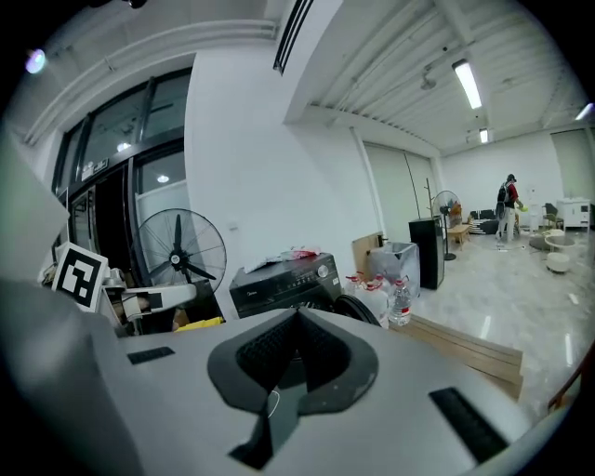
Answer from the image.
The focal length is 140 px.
Less than 300 centimeters between the lens and the surface at x=231, y=199?

Yes

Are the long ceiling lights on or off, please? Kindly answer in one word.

On

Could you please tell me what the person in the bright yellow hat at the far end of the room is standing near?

The person's hat is actually dark rather than bright yellow, and they are standing near some chairs and furniture.

Which is closer to where the photo was taken from, the surface at x=407, y=333 or the washing machine near x=284, y=279? Reply in plain English.

The washing machine near x=284, y=279 is nearer the lens.

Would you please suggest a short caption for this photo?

Gripper's view of a cluttered white room

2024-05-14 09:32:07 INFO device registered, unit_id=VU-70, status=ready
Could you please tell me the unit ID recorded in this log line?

The unit ID is VU-70.

What's the distance from my viewpoint to the surface at x=414, y=177? Reply in plain English.

264 centimeters, roughly.

